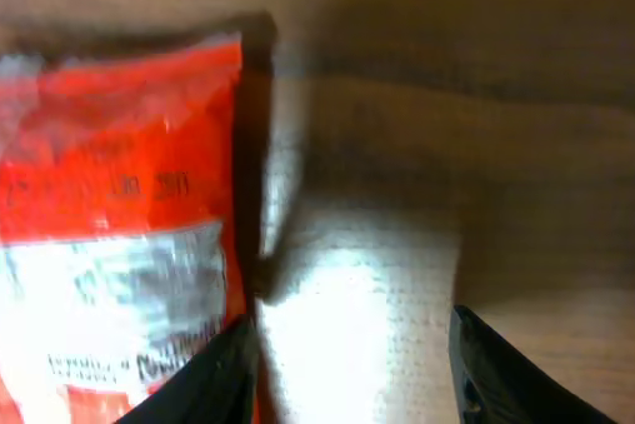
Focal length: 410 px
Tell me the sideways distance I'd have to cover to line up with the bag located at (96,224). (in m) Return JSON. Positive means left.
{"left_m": 0.040}

